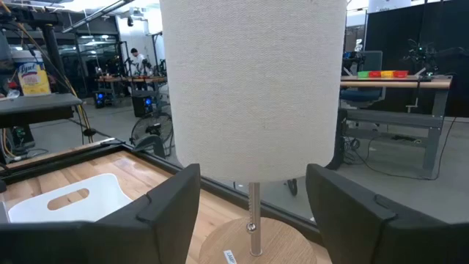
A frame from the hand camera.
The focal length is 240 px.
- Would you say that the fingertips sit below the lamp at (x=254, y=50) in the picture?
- Yes.
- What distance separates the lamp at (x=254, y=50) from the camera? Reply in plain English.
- The camera depth at the lamp at (x=254, y=50) is 17.1 cm.
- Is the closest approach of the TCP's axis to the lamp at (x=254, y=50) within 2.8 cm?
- No.
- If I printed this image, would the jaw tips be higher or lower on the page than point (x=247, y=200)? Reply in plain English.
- In the image, the jaw tips appear higher than point (x=247, y=200).
